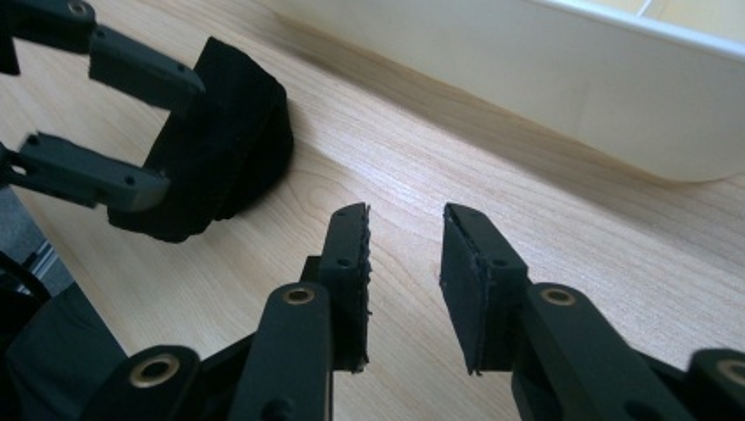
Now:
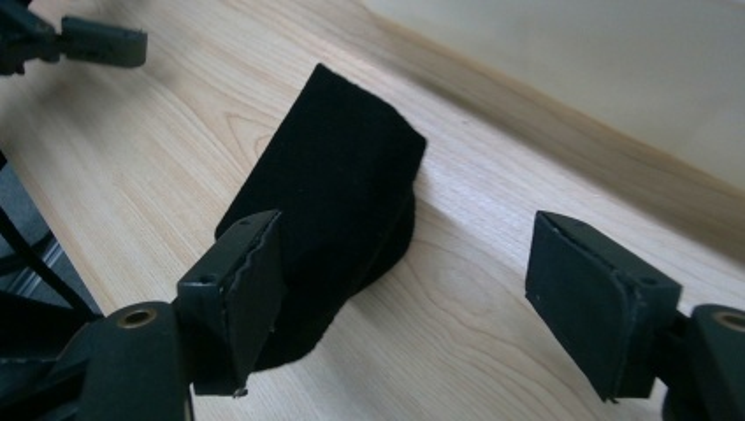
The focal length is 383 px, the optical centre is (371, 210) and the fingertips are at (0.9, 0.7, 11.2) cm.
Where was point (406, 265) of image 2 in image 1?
[288, 188]
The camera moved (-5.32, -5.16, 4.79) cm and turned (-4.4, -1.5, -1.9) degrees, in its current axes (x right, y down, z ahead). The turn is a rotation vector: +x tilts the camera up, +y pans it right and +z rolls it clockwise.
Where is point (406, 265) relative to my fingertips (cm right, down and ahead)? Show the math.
Match in image 1: (288, 188)
Lens distortion: small
Corrected for the turn = (288, 188) rotated by (4.4, 1.5, 1.9) degrees = (299, 156)
Disparity in y = 156 − 265 = -109 px
Pixels from centre = 156 − 210 = -54 px
Depth = (focal length × move down − pixels from centre × move ahead) ÷ disparity = (383 × (-5.16) − (-54) × 4.79) ÷ (-109) = (-1976.28 − (-258.66)) ÷ (-109) = -1717.62 ÷ (-109) = 15.8 cm
Right of the camera = (x − centre x) × depth ÷ focal length = (406 − 371) × 15.8 ÷ 383 = 1.4 cm
Down from the camera = (y − centre y) × depth ÷ focal length = (265 − 210) × 15.8 ÷ 383 = 2.3 cm
From the fingertips = (right, down, depth) − fingertips = (1.4, 2.3, 15.8) − (0.9, 0.7, 11.2) = (0.5, 1.6, 4.6) cm
Between the fingers? no
